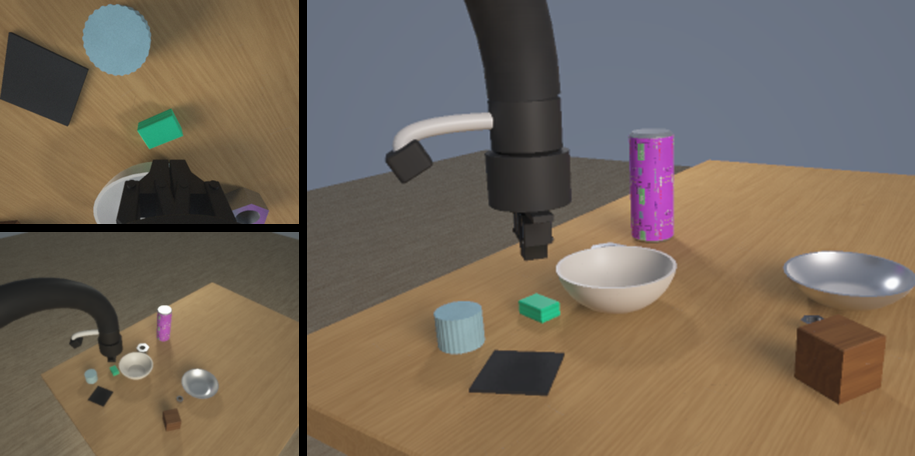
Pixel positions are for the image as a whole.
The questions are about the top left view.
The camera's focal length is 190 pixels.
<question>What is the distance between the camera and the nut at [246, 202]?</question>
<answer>18.6 cm</answer>
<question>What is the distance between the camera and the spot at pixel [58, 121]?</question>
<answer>16.4 cm</answer>
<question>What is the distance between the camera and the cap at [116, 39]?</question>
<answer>10.5 cm</answer>
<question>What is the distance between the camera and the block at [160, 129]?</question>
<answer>15.2 cm</answer>
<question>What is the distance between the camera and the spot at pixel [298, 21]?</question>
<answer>12.5 cm</answer>
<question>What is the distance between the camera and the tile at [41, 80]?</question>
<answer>14.6 cm</answer>
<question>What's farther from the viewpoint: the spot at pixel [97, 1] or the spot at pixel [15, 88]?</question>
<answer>the spot at pixel [15, 88]</answer>
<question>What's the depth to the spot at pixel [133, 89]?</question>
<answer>15.1 cm</answer>
